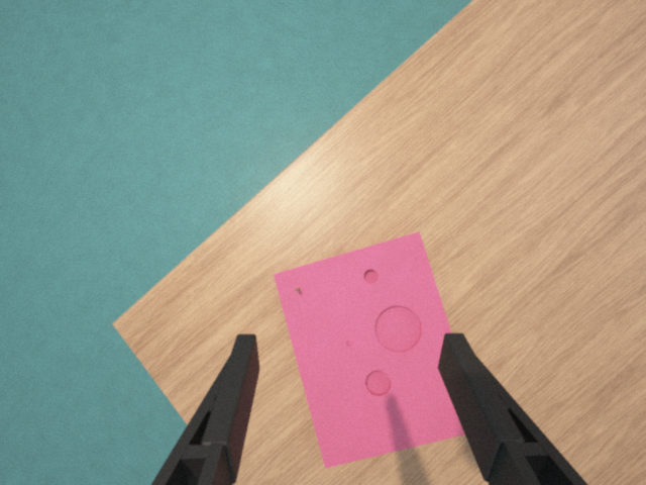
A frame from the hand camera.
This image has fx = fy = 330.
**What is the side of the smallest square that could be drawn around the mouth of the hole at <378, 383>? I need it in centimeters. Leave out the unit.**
2.7

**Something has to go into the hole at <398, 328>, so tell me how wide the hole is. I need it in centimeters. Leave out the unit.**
5.1

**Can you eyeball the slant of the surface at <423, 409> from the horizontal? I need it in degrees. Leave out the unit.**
0

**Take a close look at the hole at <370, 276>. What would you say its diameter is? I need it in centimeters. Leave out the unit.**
1.6

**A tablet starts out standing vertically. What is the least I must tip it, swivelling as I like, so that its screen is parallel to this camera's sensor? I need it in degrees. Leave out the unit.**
83

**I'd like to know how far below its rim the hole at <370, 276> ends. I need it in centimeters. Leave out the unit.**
0.8

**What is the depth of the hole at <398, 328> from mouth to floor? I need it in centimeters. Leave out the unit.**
0.6

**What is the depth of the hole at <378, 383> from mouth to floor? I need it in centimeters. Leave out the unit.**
0.7

